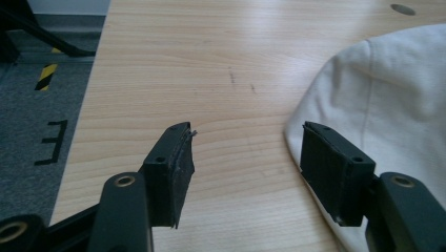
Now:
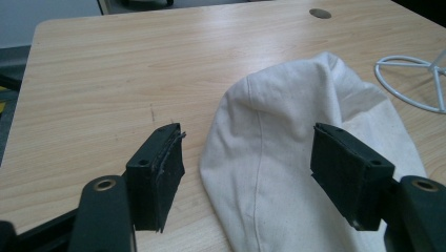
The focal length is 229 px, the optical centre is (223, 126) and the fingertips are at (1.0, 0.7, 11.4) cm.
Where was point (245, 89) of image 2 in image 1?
[367, 52]
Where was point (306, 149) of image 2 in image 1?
[431, 130]
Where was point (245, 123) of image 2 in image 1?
[350, 93]
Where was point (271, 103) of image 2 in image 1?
[400, 70]
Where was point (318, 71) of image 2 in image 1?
out of view
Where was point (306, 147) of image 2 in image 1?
[431, 127]
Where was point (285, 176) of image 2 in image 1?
[397, 158]
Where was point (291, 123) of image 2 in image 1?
[418, 97]
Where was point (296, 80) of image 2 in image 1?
[439, 45]
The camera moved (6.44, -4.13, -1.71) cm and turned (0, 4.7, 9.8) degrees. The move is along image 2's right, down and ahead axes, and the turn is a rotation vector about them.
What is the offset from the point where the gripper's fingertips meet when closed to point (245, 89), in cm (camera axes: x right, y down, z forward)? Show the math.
Match in image 1: (367, 52)
Lens distortion: small
Corrected for the turn = (367, 52) rotated by (0, -4.7, -9.8) degrees = (328, 34)
Parallax in x = 328 − 245 = 83 px
Pixels from centre = 328 − 223 = 105 px
Depth = (focal length × move right − pixels from centre × move ahead) ÷ parallax = (229 × 6.44 − 105 × (-1.71)) ÷ 83 = (1474.76 − (-179.55)) ÷ 83 = 1654.31 ÷ 83 = 19.9 cm
Right of the camera = (x − centre x) × depth ÷ focal length = (245 − 223) × 19.9 ÷ 229 = 1.9 cm
Down from the camera = (y − centre y) × depth ÷ focal length = (89 − 126) × 19.9 ÷ 229 = -3.2 cm
From the fingertips = (right, down, depth) − fingertips = (1.9, -3.2, 19.9) − (1.0, 0.7, 11.4) = (0.9, -3.9, 8.5) cm
Is that point where the fingertips would close? no
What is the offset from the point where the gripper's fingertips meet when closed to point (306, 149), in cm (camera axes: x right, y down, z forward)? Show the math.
Match in image 1: (431, 130)
Lens distortion: small
Corrected for the turn = (431, 130) rotated by (0, -4.7, -9.8) degrees = (397, 98)
Parallax in x = 397 − 306 = 91 px
Pixels from centre = 397 − 223 = 174 px
Depth = (focal length × move right − pixels from centre × move ahead) ÷ parallax = (229 × 6.44 − 174 × (-1.71)) ÷ 91 = (1474.76 − (-297.54)) ÷ 91 = 1772.3 ÷ 91 = 19.5 cm
Right of the camera = (x − centre x) × depth ÷ focal length = (306 − 223) × 19.5 ÷ 229 = 7.1 cm
Down from the camera = (y − centre y) × depth ÷ focal length = (149 − 126) × 19.5 ÷ 229 = 2.0 cm
From the fingertips = (right, down, depth) − fingertips = (7.1, 2.0, 19.5) − (1.0, 0.7, 11.4) = (6.1, 1.3, 8.1) cm
Is that point where the fingertips would close? no
